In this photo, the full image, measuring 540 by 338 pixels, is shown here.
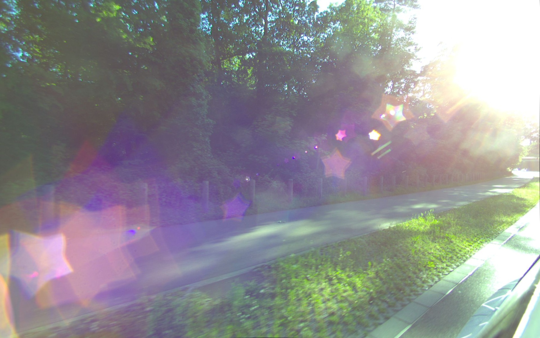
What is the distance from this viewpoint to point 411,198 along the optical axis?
12111mm

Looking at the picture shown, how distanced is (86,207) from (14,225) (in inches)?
58.7

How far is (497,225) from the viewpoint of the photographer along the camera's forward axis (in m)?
7.23

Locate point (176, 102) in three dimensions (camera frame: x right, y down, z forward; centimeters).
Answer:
(-302, -203, 938)

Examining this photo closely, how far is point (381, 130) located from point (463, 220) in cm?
848

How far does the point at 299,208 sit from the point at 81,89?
9.90 m

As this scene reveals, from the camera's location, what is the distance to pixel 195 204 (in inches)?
311

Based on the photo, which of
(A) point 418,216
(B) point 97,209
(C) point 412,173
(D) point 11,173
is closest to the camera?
(B) point 97,209

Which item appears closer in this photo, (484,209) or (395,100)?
(484,209)

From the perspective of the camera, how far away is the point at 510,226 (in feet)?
23.7

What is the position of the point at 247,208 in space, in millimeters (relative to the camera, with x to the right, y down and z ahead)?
(-562, 1199, 8075)

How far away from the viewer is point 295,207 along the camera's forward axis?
9.00 metres

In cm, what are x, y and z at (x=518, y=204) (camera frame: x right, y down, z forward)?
(988, 146, 1094)

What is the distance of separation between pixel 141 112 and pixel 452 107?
36.4 meters

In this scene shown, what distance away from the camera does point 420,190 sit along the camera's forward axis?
15882 mm

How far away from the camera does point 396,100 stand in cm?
1501

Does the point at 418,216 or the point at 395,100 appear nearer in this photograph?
the point at 418,216

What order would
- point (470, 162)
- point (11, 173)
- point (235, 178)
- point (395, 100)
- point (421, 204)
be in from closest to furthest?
point (235, 178) < point (421, 204) < point (11, 173) < point (395, 100) < point (470, 162)

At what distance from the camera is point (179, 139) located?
9.89m

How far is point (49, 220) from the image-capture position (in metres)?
5.96

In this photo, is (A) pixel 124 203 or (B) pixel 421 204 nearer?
(A) pixel 124 203

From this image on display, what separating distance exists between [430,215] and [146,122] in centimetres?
1335

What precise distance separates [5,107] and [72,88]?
4227 mm
